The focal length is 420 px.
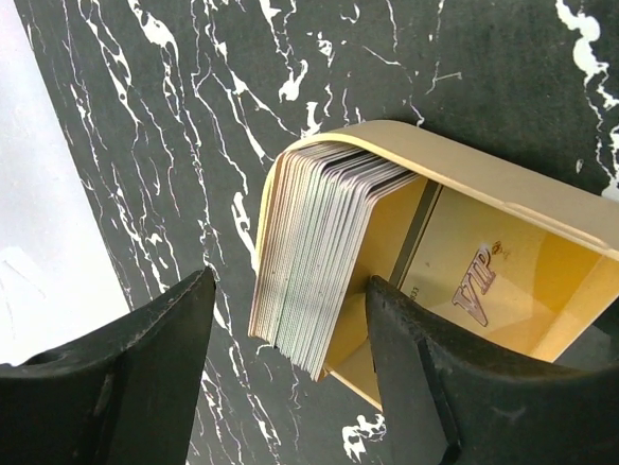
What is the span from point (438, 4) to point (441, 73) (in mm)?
23

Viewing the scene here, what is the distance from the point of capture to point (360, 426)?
9.78 inches

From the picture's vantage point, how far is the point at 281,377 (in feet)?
0.92

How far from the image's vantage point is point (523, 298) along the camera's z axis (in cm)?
14.8

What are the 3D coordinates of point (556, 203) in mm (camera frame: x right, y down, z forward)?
(66, -8, 113)

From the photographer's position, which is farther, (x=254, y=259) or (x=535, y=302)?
(x=254, y=259)

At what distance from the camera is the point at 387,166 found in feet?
0.43

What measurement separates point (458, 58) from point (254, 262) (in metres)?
0.16

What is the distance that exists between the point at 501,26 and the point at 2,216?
0.39m

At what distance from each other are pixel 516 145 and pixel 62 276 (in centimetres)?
38.8

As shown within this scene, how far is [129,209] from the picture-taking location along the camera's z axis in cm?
33.0

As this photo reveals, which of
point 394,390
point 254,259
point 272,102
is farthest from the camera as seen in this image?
point 254,259

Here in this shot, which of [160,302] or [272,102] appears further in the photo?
[272,102]

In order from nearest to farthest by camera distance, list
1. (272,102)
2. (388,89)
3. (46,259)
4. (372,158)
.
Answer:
(372,158)
(388,89)
(272,102)
(46,259)

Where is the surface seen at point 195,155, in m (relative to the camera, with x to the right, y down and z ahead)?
(-0.070, -0.047, 0.253)

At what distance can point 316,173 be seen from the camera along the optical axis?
12.2cm

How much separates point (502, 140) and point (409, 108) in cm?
3.6

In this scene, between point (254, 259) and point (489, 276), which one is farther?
point (254, 259)

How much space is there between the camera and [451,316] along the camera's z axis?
166 millimetres

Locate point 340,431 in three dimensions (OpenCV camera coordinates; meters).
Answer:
(0.020, 0.125, 0.262)

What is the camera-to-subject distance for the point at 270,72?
0.20 m

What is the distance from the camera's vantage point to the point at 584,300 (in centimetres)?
13.5

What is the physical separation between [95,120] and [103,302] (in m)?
0.18
